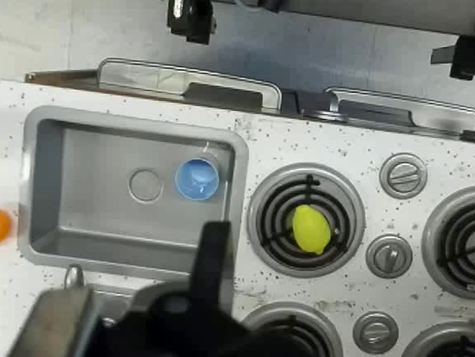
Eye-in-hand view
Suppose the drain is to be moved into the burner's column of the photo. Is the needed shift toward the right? yes
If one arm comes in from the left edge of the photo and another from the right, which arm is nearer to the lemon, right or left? right
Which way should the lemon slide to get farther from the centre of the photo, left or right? right
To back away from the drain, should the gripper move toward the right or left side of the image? right
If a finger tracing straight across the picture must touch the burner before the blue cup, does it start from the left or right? right
